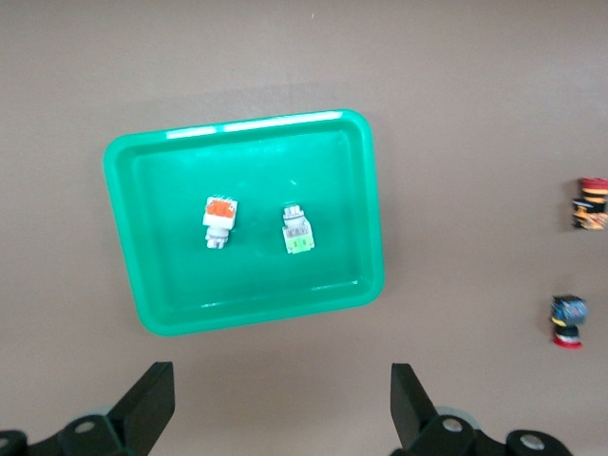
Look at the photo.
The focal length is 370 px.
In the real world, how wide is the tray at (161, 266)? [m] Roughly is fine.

0.33 m

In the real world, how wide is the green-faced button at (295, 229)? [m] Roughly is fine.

0.04 m

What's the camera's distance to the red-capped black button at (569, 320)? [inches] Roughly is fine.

22 in

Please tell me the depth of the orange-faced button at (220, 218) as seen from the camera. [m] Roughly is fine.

0.46 m

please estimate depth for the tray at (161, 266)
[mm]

498 mm

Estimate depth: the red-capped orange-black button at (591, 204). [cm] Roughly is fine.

53 cm

